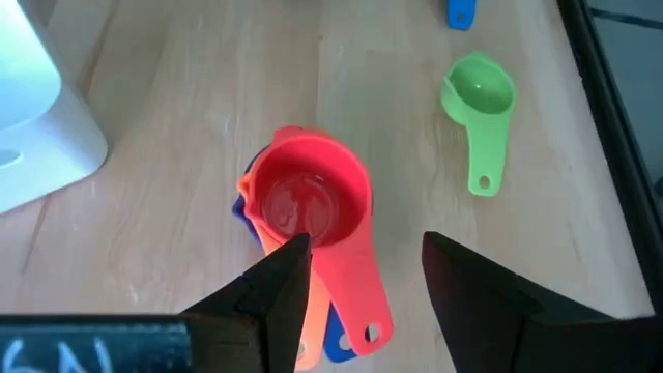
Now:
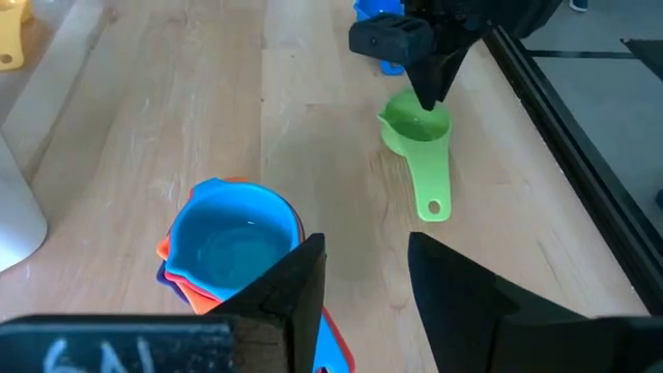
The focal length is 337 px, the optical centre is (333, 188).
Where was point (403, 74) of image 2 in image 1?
[468, 29]
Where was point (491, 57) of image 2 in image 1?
[560, 25]
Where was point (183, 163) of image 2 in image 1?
[239, 97]
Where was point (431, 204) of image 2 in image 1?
[482, 179]
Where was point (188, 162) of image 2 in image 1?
[244, 96]
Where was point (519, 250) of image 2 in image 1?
[553, 232]
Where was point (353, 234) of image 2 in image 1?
[403, 195]
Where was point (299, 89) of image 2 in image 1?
[360, 31]
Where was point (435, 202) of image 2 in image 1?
[486, 177]
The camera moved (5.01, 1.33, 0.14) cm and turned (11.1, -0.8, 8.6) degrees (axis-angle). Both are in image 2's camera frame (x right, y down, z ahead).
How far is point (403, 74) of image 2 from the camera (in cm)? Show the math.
Match in image 1: (468, 29)
Lens distortion: small
Corrected for the turn = (468, 29) rotated by (-11.1, 0.8, -8.6) degrees = (445, 85)
Parallax in x = 445 - 403 = 42 px
Pixels from centre = 445 - 333 = 112 px
Depth = (focal length * move right - pixels from centre * move ahead) / parallax = (337 * 5.01 - 112 * 0.14) / 42 = (1688.37 - 15.68) / 42 = 1672.69 / 42 = 39.8 cm
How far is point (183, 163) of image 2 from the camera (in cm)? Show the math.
Match in image 1: (239, 97)
Lens distortion: small
Corrected for the turn = (239, 97) rotated by (-11.1, 0.8, -8.6) degrees = (239, 178)
Parallax in x = 239 - 183 = 56 px
Pixels from centre = 239 - 333 = -94 px
Depth = (focal length * move right - pixels from centre * move ahead) / parallax = (337 * 5.01 - (-94) * 0.14) / 56 = (1688.37 - (-13.16)) / 56 = 1701.53 / 56 = 30.4 cm
